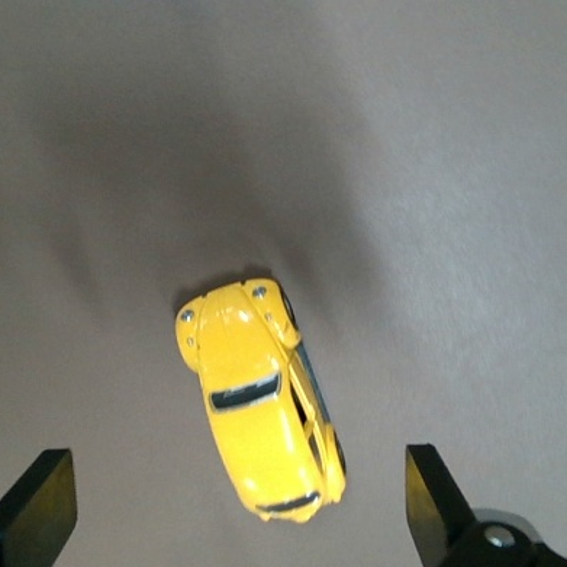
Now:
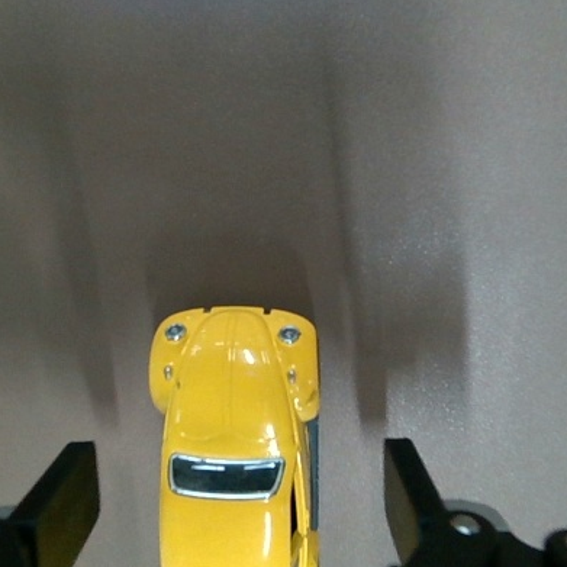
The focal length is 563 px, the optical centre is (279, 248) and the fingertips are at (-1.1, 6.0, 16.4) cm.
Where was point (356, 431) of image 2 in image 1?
[326, 345]
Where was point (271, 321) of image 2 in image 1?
[247, 288]
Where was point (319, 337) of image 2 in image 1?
[281, 288]
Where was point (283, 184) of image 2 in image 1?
[229, 197]
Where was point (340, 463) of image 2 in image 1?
[325, 369]
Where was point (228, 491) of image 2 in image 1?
[248, 401]
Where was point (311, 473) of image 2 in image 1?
[311, 384]
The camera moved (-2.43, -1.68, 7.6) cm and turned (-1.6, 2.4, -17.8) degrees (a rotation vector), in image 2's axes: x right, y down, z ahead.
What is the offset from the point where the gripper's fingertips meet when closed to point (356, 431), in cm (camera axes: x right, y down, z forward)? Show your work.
Match in image 1: (326, 345)
Lens distortion: small
Corrected for the turn = (326, 345) rotated by (1.6, -2.4, 17.8) degrees = (273, 335)
Shift in y = 335 − 431 = -96 px
Pixels from centre = 335 − 248 = 87 px
Depth = (focal length × move down − pixels from centre × move ahead) ÷ shift = (563 × (-1.68) − 87 × 7.6) ÷ (-96) = (-945.84 − 661.2) ÷ (-96) = -1607.04 ÷ (-96) = 16.7 cm
Right of the camera = (x − centre x) × depth ÷ focal length = (356 − 279) × 16.7 ÷ 563 = 2.3 cm
Down from the camera = (y − centre y) × depth ÷ focal length = (431 − 248) × 16.7 ÷ 563 = 5.4 cm
Offset = (right, down, depth) − fingertips = (2.3, 5.4, 16.7) − (-1.1, 6.0, 16.4) = (3.4, -0.6, 0.3) cm
Would the fingertips close on that exact spot? maybe
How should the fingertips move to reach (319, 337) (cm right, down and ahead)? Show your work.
Match in image 1: (281, 288)
Lens distortion: small
Corrected for the turn = (281, 288) rotated by (1.6, -2.4, 17.8) degrees = (248, 268)
Shift in x = 248 − 319 = -71 px
Pixels from centre = 248 − 279 = -31 px
Depth = (focal length × move right − pixels from centre × move ahead) ÷ shift = (563 × (-2.43) − (-31) × 7.6) ÷ (-71) = (-1368.09 − (-235.6)) ÷ (-71) = -1132.49 ÷ (-71) = 16.0 cm
Right of the camera = (x − centre x) × depth ÷ focal length = (319 − 279) × 16.0 ÷ 563 = 1.1 cm
Down from the camera = (y − centre y) × depth ÷ focal length = (337 − 248) × 16.0 ÷ 563 = 2.5 cm
Offset = (right, down, depth) − fingertips = (1.1, 2.5, 16.0) − (-1.1, 6.0, 16.4) = (2.2, -3.5, -0.4) cm
Would the fingertips close on that exact spot? no
